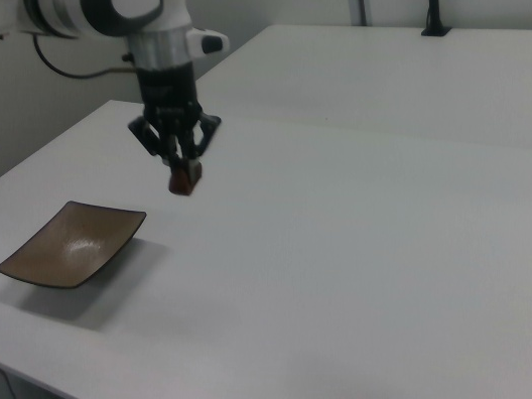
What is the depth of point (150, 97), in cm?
81.4
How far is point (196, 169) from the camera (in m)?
0.89
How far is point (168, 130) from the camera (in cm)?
85.8
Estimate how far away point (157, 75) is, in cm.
80.1
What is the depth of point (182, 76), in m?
0.81
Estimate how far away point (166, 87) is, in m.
0.81
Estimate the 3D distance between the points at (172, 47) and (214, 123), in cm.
11.8
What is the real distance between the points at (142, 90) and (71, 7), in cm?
16.7
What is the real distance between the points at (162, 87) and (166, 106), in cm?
2.7
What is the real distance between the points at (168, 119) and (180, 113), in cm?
2.1
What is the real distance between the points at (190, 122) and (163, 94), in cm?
5.9
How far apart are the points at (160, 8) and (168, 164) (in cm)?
24.0
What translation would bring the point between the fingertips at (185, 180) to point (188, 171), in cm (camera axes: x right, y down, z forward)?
0.9, -1.4, -2.1
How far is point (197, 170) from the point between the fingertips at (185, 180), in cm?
2.7
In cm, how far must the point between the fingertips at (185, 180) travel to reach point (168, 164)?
3.6
